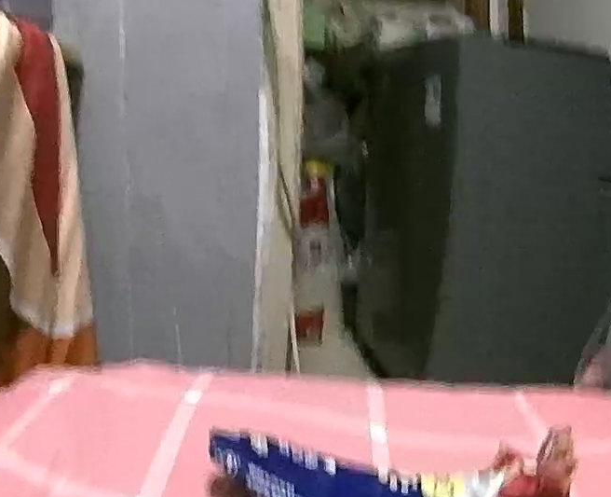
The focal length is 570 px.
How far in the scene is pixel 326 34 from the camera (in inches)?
68.62

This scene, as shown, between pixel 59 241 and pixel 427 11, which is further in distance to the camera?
pixel 427 11

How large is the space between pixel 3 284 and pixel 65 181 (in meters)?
0.141

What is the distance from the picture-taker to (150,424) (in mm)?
268

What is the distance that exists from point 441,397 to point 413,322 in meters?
0.905

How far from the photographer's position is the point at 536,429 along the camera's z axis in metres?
0.327

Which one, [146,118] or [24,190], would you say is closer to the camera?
[24,190]

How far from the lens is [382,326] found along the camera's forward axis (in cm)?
142.8

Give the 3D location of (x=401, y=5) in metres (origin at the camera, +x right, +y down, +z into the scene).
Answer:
(0.366, -0.870, 1.892)

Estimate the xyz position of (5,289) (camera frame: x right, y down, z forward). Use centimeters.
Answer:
(-21.6, 2.3, 37.5)

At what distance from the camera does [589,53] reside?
1.081 meters

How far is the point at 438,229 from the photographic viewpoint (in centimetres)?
113.0

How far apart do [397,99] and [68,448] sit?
1232 millimetres

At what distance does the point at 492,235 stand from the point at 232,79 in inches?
26.34

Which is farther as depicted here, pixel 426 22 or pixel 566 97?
pixel 426 22

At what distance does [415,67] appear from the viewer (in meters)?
1.203

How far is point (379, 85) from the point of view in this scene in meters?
1.444
